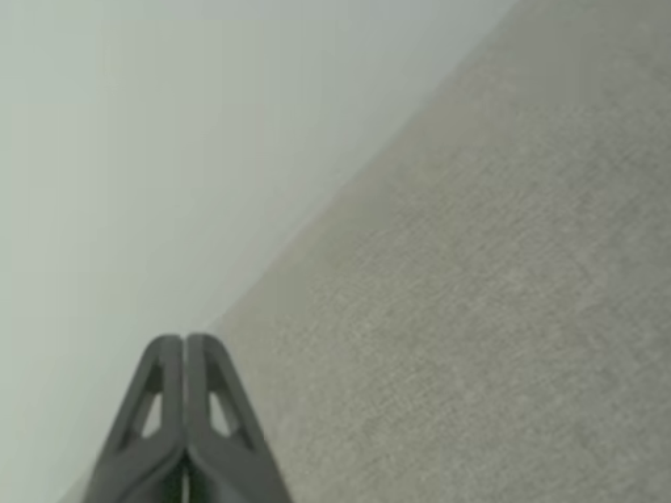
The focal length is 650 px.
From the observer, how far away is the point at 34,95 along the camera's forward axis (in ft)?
1.911

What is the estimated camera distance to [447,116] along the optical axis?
1.342 feet

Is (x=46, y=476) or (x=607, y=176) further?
(x=46, y=476)

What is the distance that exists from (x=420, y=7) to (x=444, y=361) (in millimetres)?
417

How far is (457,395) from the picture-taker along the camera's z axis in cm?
26.2

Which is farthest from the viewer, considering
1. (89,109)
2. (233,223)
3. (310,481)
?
(233,223)

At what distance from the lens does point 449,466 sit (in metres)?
0.245

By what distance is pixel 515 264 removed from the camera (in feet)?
0.931

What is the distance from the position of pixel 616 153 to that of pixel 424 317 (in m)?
0.097

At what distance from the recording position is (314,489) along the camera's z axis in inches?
11.44

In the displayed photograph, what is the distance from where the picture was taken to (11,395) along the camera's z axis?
30.23 inches

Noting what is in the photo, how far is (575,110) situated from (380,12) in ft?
1.085

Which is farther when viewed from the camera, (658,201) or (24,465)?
(24,465)

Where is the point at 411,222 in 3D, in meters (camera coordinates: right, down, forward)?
(0.038, -0.015, 0.363)

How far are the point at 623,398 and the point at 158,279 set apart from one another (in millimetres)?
567

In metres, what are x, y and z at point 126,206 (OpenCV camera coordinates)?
(-0.217, -0.049, 0.655)

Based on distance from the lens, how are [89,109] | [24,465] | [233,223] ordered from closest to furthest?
[89,109], [233,223], [24,465]

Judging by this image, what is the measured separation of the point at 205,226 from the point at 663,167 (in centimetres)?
49.2

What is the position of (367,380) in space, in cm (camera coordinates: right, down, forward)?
(1.4, 6.1, 31.0)

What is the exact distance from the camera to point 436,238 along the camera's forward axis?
33.6cm

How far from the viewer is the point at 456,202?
1.124 ft

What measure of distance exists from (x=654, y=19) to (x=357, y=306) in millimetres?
177

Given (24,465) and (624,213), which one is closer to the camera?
(624,213)
